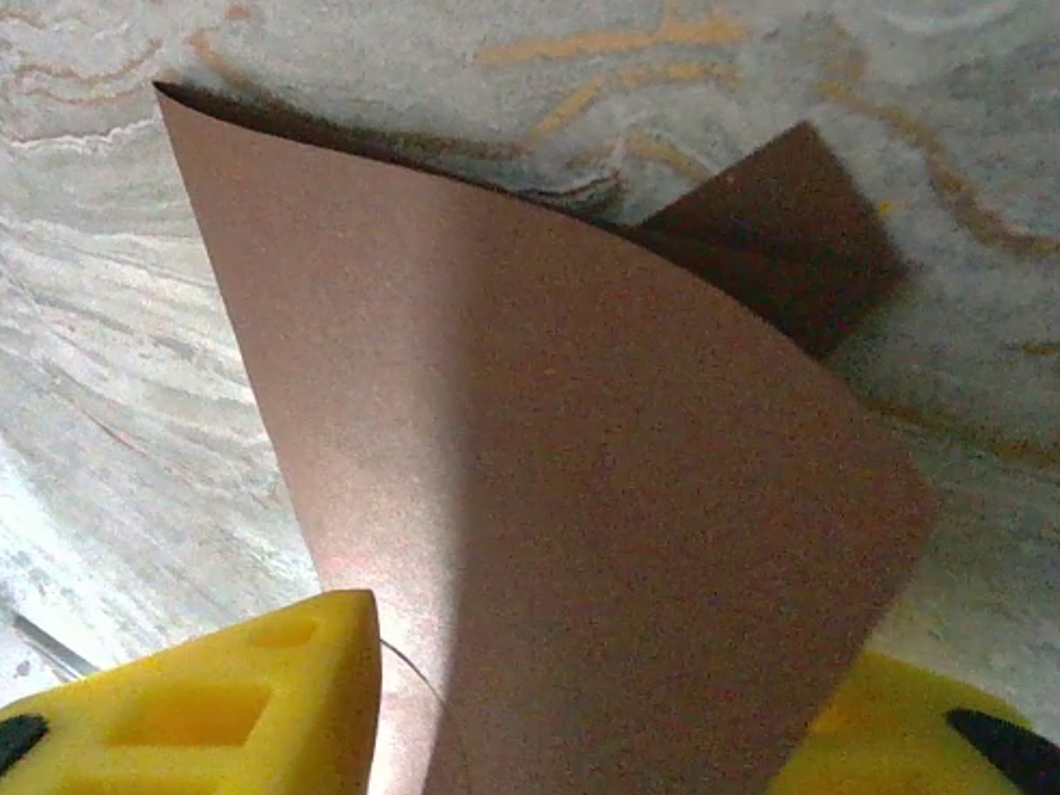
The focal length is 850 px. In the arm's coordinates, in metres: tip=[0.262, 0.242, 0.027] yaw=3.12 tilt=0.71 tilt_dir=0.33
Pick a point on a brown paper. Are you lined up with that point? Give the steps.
Brown paper: at (629, 530)
Spot straight below the gripper: (510, 608)
Gap right in the image ≈ 0.013 m
Gap up in the image ≈ 0.024 m
Image right, in the arm's axes = (cos(yaw), sin(yaw)) = (cos(3.12), sin(3.12)) = (-1.000, 0.022)
Image up, in the arm's axes = (-sin(yaw), cos(yaw)) = (-0.022, -1.000)
Move = gap right × image right + gap up × image up = 0.013 × (-1.000, 0.022) + 0.024 × (-0.022, -1.000) = (-0.014, -0.024) m
Target = tip + move = (0.262, 0.242) + (-0.014, -0.024) = (0.248, 0.218) m
Length of the move = √((-0.014)² + (-0.024)²) = 0.028 m
Lined up (within 0.02 m)? 0.028 ≥ 0.02, so no
